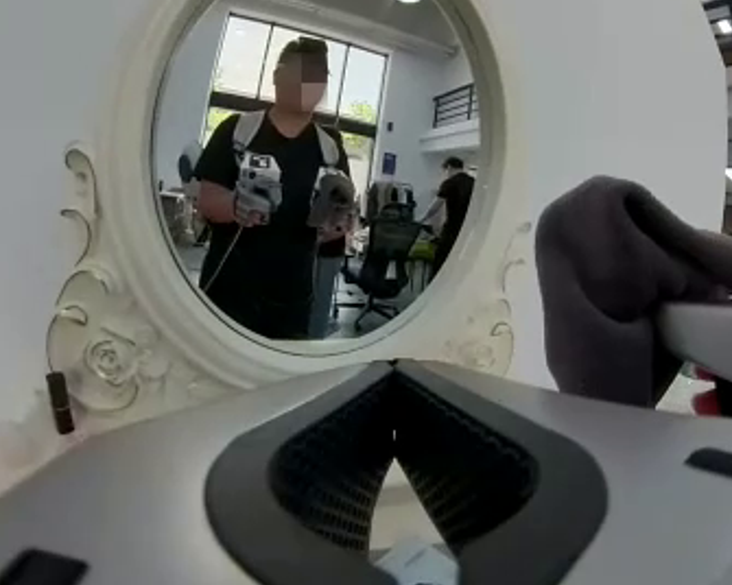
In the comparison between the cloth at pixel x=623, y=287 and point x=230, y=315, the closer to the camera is the cloth at pixel x=623, y=287.
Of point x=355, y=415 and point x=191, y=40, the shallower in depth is point x=355, y=415.
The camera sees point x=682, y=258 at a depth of 5 in.
